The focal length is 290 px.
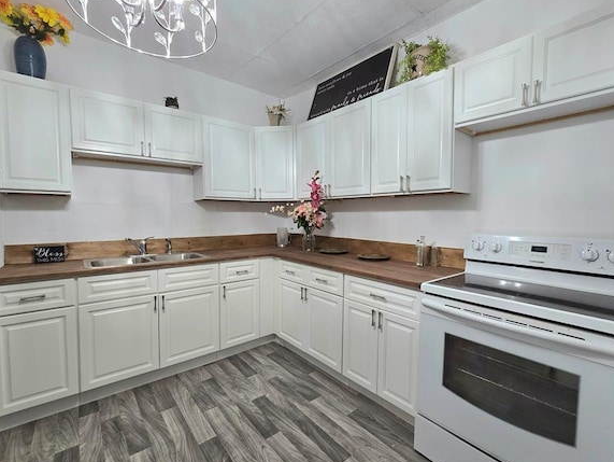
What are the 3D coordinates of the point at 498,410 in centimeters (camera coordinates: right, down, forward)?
(87, 81, 131)

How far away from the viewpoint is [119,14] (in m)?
2.21

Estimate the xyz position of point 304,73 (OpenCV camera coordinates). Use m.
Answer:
(-0.02, -1.64, 3.11)

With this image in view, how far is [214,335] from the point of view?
100 inches

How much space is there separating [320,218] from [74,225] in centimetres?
208

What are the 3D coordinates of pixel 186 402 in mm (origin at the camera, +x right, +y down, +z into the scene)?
(-842, 1199, 2041)

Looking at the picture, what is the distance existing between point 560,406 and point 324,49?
114 inches

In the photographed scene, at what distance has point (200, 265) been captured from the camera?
2.48 metres

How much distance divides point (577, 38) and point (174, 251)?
3.19m

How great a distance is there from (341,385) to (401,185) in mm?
1582

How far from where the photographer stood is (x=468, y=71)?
1.80 m

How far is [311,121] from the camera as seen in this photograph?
293 centimetres

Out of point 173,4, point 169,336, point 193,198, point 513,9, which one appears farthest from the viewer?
point 193,198

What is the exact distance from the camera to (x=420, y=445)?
1.59m

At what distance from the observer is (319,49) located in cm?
265

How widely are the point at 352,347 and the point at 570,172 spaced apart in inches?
67.4

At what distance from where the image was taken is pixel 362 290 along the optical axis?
6.68 ft

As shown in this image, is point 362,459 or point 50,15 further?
point 50,15

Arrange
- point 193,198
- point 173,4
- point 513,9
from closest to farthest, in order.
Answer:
point 173,4 < point 513,9 < point 193,198

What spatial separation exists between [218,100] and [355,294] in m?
2.56

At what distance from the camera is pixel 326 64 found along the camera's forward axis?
291 cm

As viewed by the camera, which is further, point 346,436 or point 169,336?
point 169,336
